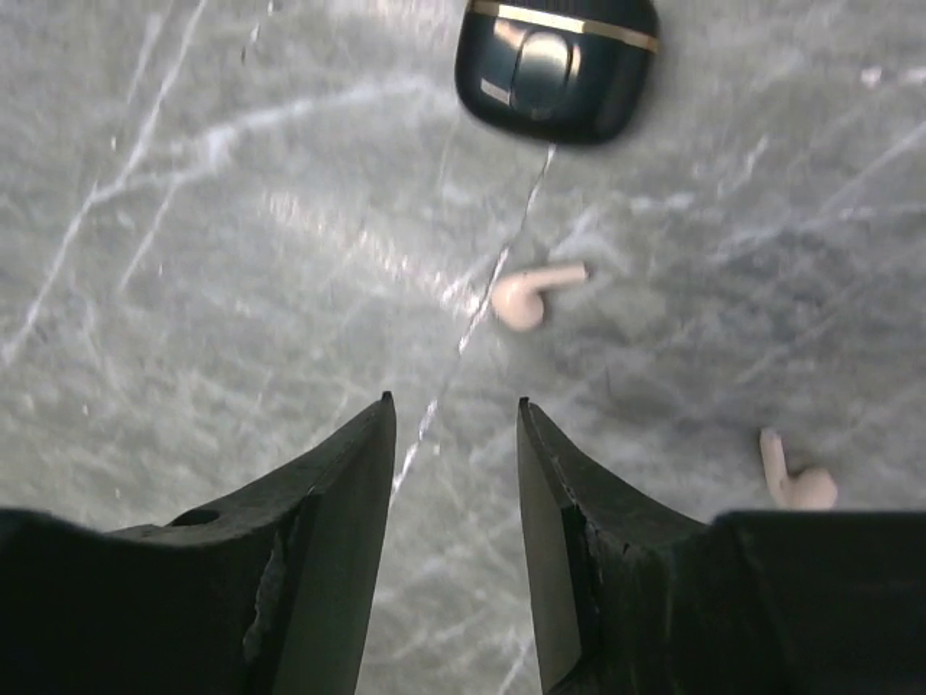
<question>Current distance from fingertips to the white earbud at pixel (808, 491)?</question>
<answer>12.1 centimetres</answer>
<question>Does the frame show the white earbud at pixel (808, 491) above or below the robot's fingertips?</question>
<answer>below</answer>
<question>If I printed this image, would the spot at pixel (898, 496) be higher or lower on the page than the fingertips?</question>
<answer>lower</answer>
